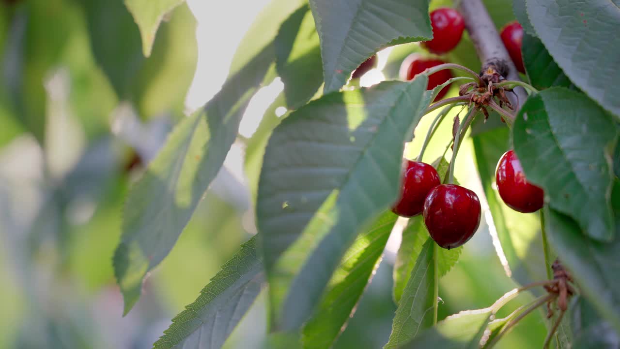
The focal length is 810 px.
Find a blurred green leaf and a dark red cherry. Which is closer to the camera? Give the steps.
Blurred green leaf: pixel (180, 179), depth ≈ 33.7 cm
Dark red cherry: pixel (451, 214), depth ≈ 28.3 cm
Compare the depths: 28.3 < 33.7
Closer to the camera: dark red cherry
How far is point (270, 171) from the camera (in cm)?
23.9
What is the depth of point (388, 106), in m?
0.252
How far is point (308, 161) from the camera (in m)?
0.240
